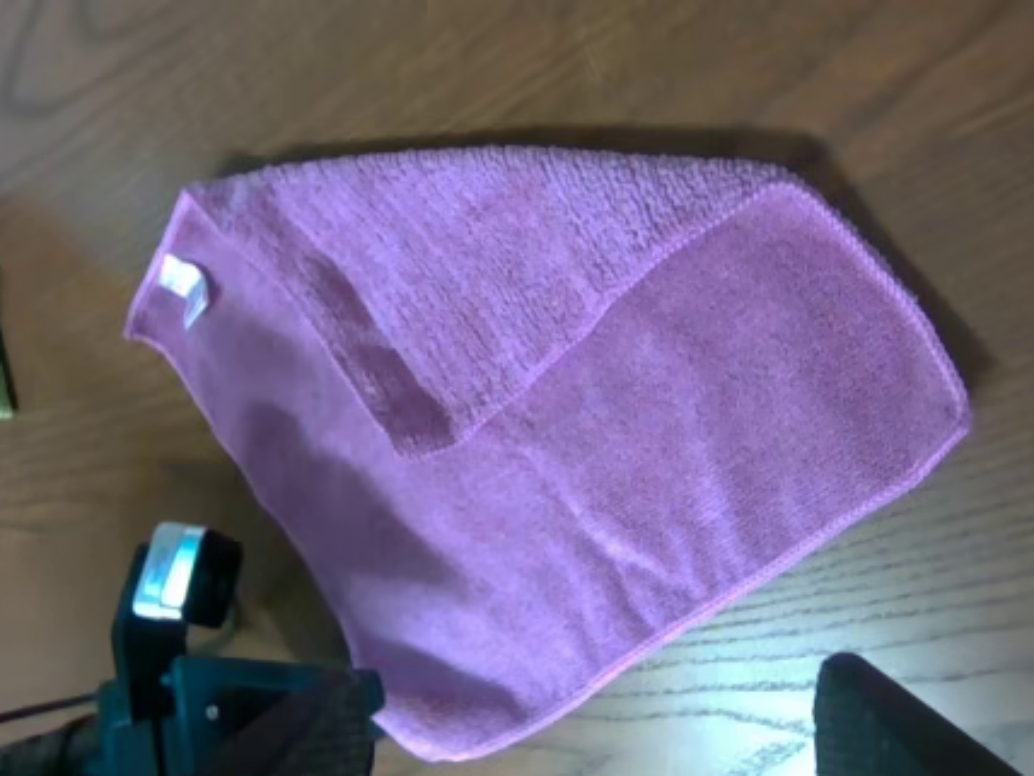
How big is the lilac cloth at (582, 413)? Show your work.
True size ≈ 21.1 cm
Endpoints: (414, 153), (711, 612)
Apparent size = √((711 - 414)² + (612 - 153)²) = 547 px
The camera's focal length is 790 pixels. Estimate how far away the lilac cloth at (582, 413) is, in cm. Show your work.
Distance = focal length × true size / apparent size = 790 × 21.1 / 547 = 30.5 cm
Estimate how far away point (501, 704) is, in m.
0.35
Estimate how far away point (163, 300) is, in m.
0.41
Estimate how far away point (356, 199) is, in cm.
32.9
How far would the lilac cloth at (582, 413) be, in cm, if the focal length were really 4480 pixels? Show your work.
Distance = focal length × true size / apparent size = 4480 × 21.1 / 547 = 172.8 cm
